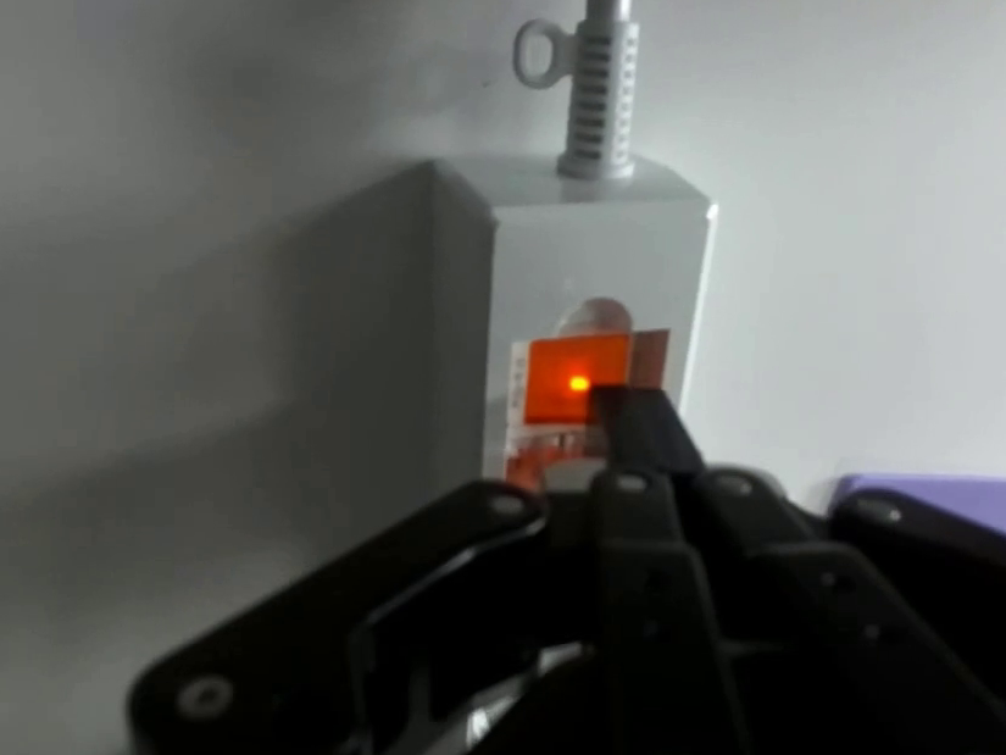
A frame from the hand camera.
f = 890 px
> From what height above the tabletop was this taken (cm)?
~19 cm.
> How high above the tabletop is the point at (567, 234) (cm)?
~4 cm.
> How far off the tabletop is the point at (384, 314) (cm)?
~0 cm.
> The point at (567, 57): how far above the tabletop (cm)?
~2 cm.
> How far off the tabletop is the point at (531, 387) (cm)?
~4 cm.
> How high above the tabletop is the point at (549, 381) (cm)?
~4 cm.
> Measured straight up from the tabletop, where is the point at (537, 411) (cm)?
~4 cm.
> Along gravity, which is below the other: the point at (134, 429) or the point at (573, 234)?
The point at (134, 429).
